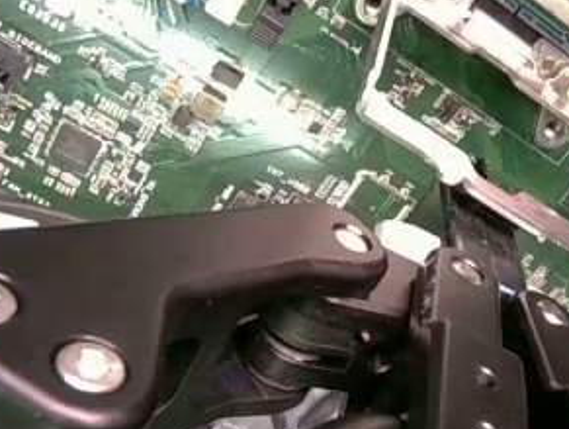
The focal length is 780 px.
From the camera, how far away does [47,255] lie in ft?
0.28

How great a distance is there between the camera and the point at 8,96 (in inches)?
8.22

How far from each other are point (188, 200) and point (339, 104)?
0.163 ft

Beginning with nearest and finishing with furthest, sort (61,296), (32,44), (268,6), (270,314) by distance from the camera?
(61,296) < (270,314) < (268,6) < (32,44)

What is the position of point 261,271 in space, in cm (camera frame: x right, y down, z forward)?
(-0.3, 0.7, 9.9)

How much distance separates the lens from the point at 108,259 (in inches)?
3.50

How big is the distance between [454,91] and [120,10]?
0.273 feet

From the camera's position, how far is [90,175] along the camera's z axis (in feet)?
0.71

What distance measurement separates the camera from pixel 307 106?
0.20 m

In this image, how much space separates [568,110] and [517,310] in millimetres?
83

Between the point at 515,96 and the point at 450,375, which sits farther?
the point at 515,96

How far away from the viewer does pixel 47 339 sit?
0.07 m

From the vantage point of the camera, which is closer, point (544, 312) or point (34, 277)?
point (34, 277)

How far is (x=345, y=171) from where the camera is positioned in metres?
0.21

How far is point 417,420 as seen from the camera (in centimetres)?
8.4

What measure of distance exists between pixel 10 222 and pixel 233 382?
5.79 inches

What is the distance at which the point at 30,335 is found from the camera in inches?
2.90

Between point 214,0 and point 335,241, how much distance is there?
0.08 m

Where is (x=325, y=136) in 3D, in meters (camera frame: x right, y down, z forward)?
(0.011, -0.020, 0.204)

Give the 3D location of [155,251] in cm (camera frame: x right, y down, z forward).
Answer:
(-1.5, 0.4, 9.4)

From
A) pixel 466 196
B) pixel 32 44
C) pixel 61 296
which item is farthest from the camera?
pixel 32 44

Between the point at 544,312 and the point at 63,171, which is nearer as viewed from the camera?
the point at 544,312
